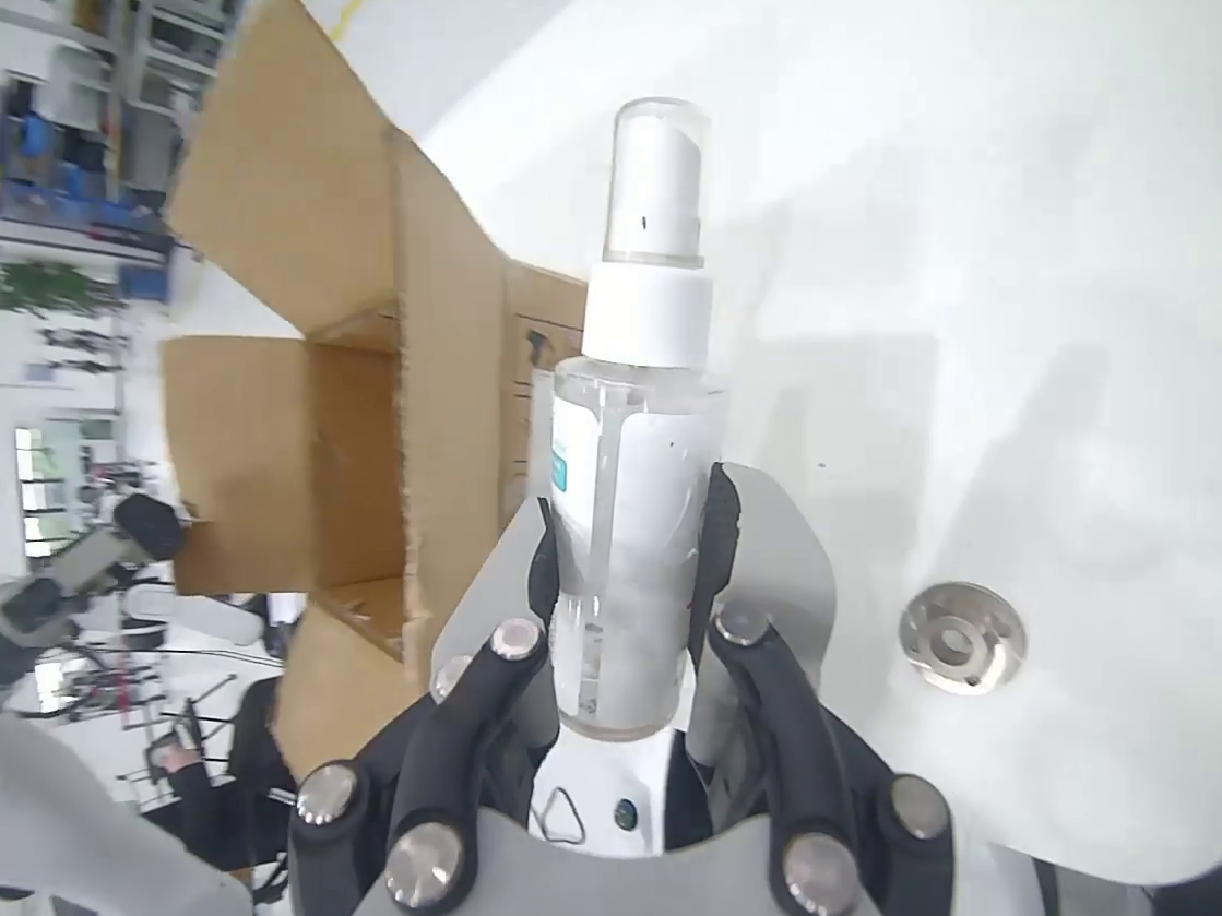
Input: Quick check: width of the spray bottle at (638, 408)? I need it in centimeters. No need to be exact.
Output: Roughly 4 cm.
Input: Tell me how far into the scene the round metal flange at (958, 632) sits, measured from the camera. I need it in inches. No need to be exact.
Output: The camera is 10 in from the round metal flange at (958, 632).
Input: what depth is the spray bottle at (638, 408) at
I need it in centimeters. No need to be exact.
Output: About 10 cm from the camera.
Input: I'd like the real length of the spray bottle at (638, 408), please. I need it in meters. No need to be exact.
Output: I'd guess 0.14 m.
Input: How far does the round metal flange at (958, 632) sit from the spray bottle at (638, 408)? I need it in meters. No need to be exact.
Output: Roughly 0.23 m.
